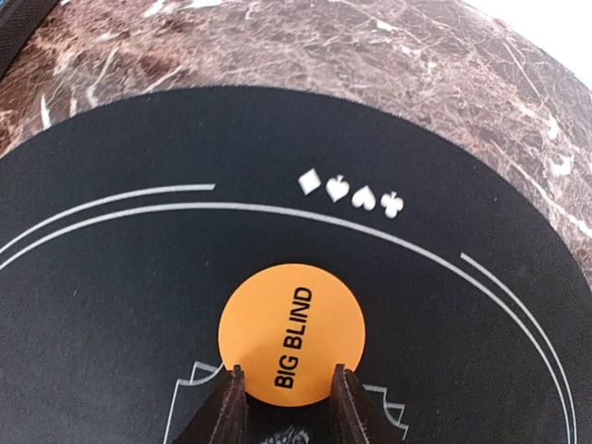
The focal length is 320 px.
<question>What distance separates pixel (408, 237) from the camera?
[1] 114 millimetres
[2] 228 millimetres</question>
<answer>[1]</answer>
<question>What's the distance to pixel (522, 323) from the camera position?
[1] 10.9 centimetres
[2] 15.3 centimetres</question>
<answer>[1]</answer>
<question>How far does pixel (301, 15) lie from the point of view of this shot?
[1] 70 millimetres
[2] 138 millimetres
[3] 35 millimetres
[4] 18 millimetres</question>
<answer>[2]</answer>
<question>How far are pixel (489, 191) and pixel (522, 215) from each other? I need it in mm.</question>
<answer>22 millimetres</answer>
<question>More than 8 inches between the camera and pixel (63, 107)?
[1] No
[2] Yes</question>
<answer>[1]</answer>
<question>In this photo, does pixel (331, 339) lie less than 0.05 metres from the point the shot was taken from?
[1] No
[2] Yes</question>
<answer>[1]</answer>
